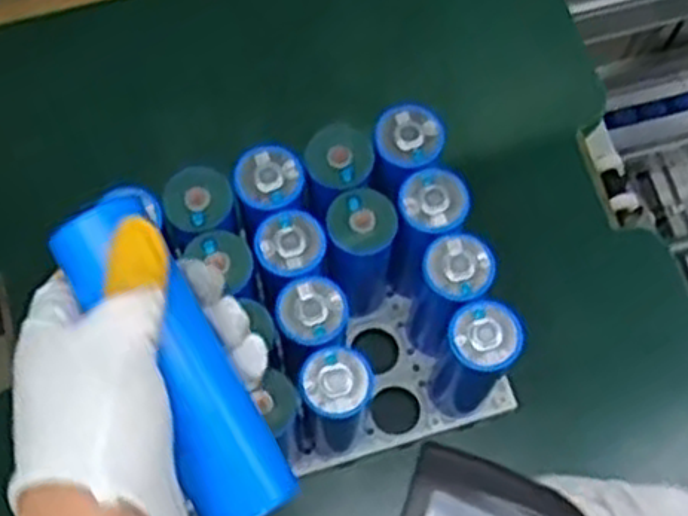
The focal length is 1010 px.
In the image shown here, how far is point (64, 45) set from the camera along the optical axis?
715mm

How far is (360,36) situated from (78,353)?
1.407 feet

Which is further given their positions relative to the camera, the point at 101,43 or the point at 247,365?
the point at 101,43

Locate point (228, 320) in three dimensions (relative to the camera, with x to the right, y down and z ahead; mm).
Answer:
(-44, 24, 380)

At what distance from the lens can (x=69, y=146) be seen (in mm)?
697

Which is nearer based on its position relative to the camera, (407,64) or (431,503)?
(431,503)

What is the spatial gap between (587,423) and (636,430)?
31 mm

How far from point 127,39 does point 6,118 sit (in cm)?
10.1

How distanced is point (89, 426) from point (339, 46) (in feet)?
1.438

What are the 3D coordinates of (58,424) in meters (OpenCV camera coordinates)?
(-0.093, 0.054, 0.322)

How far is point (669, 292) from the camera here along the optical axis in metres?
0.646

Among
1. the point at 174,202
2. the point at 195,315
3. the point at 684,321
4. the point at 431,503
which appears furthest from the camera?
the point at 684,321

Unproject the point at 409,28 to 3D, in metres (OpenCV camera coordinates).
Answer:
(0.045, -0.159, 0.710)

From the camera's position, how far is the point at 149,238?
1.169 ft

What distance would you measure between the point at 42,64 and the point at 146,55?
77mm

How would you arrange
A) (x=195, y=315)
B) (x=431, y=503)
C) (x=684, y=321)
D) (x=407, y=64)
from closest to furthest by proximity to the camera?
(x=431, y=503) → (x=195, y=315) → (x=684, y=321) → (x=407, y=64)

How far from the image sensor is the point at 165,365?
14.39 inches

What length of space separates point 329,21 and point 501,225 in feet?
0.604

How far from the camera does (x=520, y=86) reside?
27.78 inches

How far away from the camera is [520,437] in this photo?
0.673m

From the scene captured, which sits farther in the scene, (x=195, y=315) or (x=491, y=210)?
(x=491, y=210)

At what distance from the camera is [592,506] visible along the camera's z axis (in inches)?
14.59

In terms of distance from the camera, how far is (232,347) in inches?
14.95
